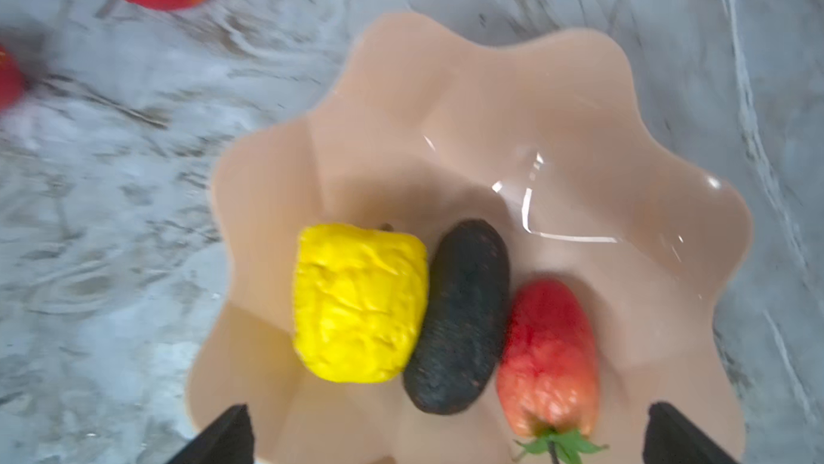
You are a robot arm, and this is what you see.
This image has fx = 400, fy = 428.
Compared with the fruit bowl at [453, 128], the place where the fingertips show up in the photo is lower.
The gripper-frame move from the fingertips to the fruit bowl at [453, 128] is 0.4 cm right, 1.9 cm up and 14.9 cm forward.
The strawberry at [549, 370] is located 10.2 cm from the end effector's fingertips.
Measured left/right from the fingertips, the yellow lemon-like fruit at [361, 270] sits 3.5 cm left.
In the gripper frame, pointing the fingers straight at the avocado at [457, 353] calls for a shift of 0.5 cm right and 5.7 cm down.
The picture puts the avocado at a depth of 18.6 cm.
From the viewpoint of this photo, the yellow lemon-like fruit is 16.5 cm away.
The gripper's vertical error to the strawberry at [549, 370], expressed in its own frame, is 6.1 cm down.
